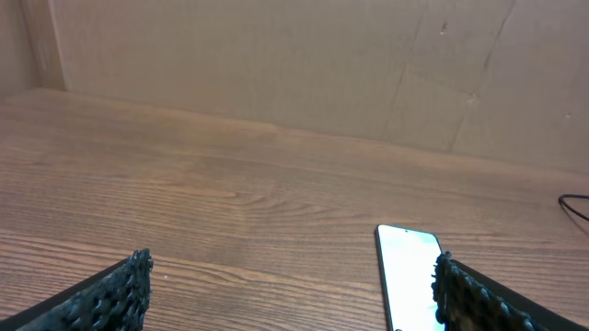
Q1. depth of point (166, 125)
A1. Its depth is about 549 mm.

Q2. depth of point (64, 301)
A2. Its depth is about 64 mm.

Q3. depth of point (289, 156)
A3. Its depth is about 513 mm.

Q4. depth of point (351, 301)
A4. Its depth is about 283 mm.

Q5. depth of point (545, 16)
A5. Its depth is about 508 mm.

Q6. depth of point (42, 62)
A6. Its depth is about 599 mm.

